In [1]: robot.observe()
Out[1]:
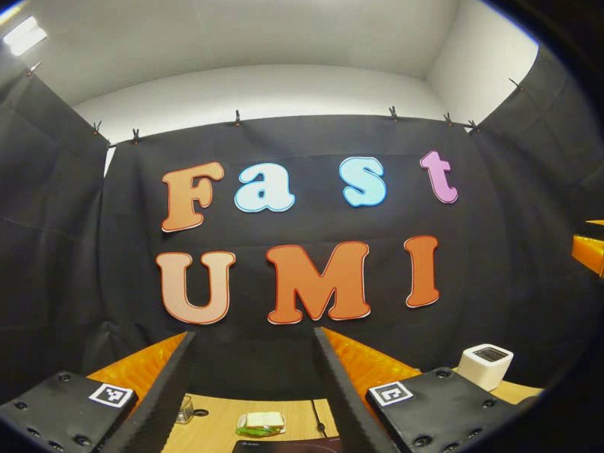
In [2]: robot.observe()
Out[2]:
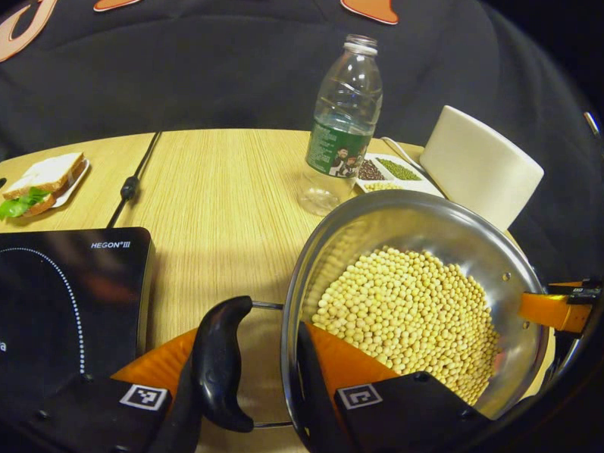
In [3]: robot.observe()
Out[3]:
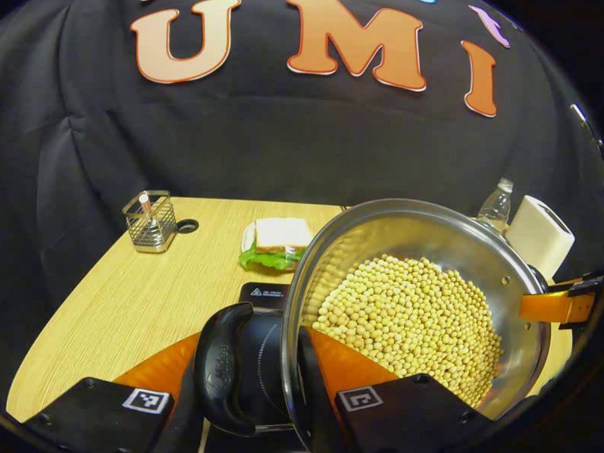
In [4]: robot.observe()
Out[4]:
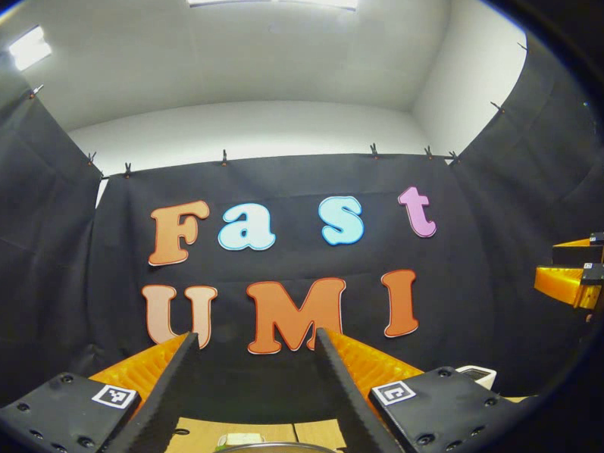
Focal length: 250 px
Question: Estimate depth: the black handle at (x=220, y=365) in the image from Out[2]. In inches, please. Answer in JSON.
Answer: {"estimate_in": 3.4}

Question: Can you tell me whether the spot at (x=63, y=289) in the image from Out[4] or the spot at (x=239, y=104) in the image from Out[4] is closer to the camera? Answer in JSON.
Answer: {"estimate": "spot at (x=63, y=289) in the image from Out[4]"}

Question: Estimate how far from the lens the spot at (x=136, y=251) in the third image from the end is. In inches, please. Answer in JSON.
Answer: {"estimate_in": 5.6}

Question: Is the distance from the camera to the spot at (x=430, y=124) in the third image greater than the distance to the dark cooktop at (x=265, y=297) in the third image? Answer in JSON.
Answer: {"estimate": true}

